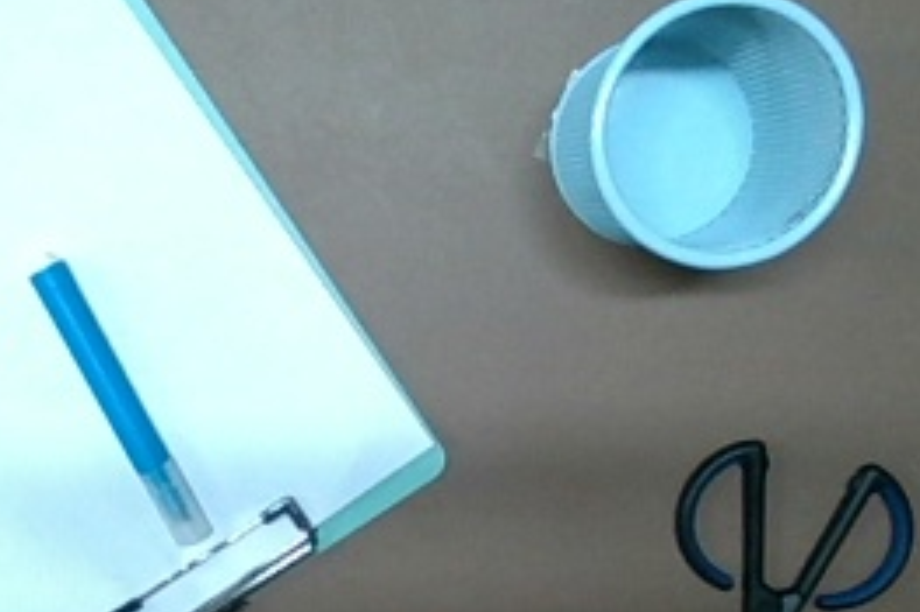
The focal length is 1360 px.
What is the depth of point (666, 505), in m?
0.566
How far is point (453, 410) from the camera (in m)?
0.562
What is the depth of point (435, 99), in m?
0.541
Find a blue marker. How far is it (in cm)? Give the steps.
Location: (57, 288)
Endpoints: (46, 268), (197, 541)
Size in the image = sqrt((197 - 46)**2 + (541 - 268)**2) = 312 px
True size ~ 12.8 cm
Distance from the camera = focal length * true size / size in the image = 1360 * 12.8 / 312 = 55.8 cm
